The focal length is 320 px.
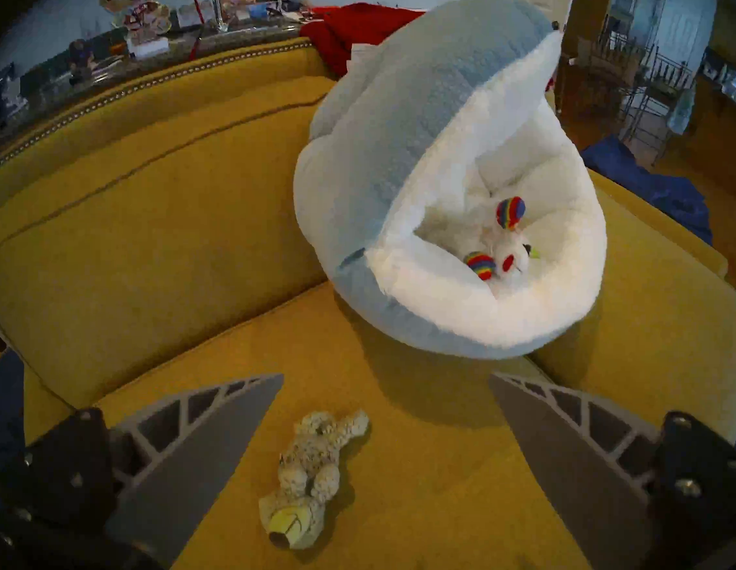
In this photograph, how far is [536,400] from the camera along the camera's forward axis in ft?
0.264

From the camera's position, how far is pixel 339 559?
0.262 metres

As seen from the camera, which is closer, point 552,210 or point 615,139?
point 552,210

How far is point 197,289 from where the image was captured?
16.58 inches

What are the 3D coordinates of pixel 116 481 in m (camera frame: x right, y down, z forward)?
(-0.051, 0.039, 0.053)

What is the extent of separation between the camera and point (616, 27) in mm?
2279

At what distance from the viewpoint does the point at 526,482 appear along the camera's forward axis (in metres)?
0.307

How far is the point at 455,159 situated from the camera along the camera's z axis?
0.222 metres

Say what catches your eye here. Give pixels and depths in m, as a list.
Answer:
- grey-beige plush (311,476): 0.274 m

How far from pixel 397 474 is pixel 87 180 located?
52.6 centimetres

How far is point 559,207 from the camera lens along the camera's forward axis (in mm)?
437

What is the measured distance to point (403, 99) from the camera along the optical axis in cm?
20.5

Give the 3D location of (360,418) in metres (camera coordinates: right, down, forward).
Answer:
(-0.009, 0.142, 0.326)

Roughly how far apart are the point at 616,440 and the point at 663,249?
2.605 feet

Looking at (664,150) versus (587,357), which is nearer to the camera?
(587,357)

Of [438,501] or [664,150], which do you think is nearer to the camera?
[438,501]

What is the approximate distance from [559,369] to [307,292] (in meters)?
0.397

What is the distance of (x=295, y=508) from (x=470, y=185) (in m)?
0.497
